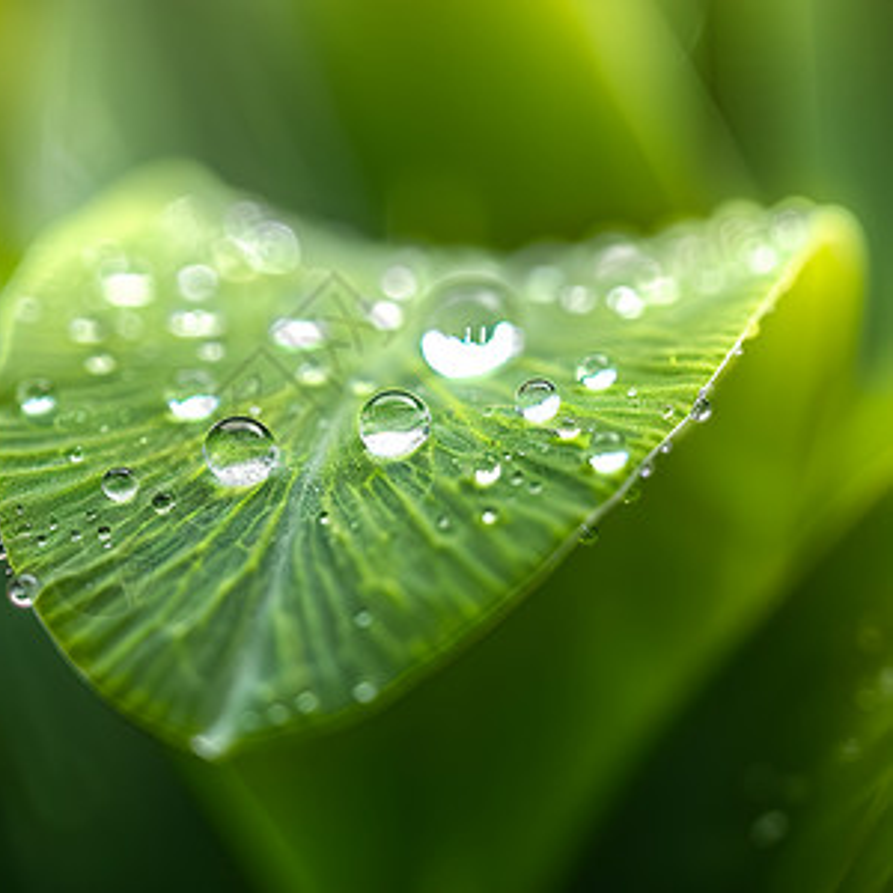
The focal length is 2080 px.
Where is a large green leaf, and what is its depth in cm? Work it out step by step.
Pixel: (337, 430)
Endpoints: (4, 525), (843, 233)
Apparent size = √((843 - 4)² + (525 - 233)²) = 888 px
Actual size ≈ 3.9 cm
Distance = focal length · actual size / apparent size = 2080 · 3.9 / 888 = 9.1 cm
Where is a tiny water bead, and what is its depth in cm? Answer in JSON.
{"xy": [471, 328], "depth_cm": 10.1}
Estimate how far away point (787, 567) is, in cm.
10.6
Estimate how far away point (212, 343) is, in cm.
10.2
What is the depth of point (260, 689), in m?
0.081
